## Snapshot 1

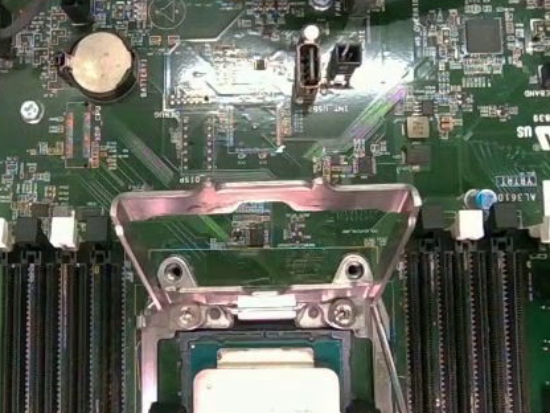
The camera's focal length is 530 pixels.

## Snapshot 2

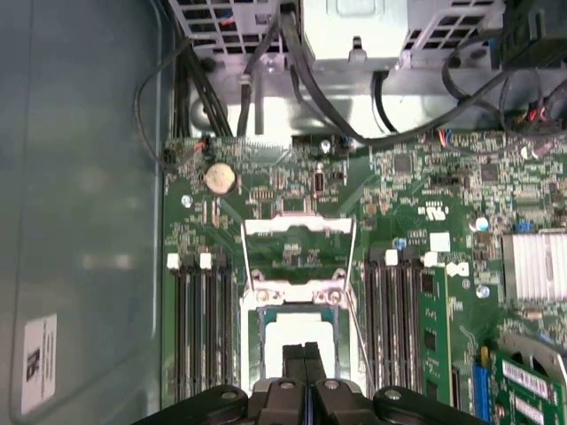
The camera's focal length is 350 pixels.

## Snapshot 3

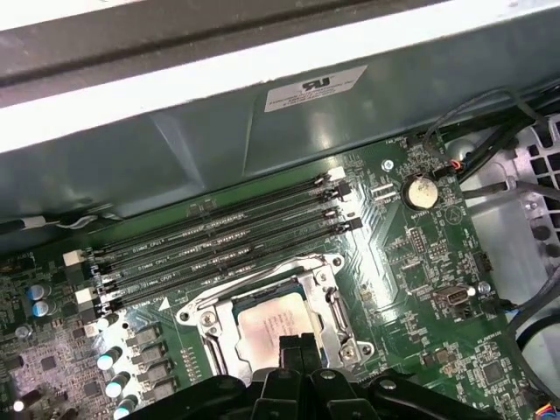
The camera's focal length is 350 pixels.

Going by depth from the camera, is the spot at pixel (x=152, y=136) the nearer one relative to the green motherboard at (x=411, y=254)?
Yep.

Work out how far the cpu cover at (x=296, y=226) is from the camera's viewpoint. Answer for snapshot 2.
Around 0.23 m.

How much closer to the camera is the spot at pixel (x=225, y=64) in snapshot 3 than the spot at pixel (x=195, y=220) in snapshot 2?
0.18 m.

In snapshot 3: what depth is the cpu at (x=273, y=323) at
Around 0.19 m.

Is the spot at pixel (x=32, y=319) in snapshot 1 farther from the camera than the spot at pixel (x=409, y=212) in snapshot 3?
Nope.

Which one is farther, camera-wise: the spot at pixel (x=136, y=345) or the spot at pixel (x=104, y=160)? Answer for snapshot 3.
The spot at pixel (x=136, y=345).

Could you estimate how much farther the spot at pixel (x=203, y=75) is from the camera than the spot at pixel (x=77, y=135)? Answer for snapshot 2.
Around 0.11 m.

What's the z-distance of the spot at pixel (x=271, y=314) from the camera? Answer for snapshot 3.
Around 0.19 m.

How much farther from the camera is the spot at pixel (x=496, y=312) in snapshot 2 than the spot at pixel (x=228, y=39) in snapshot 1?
0.06 m.

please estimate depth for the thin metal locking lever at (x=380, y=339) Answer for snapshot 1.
Around 0.16 m.

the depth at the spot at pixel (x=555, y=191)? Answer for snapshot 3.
Around 0.23 m.

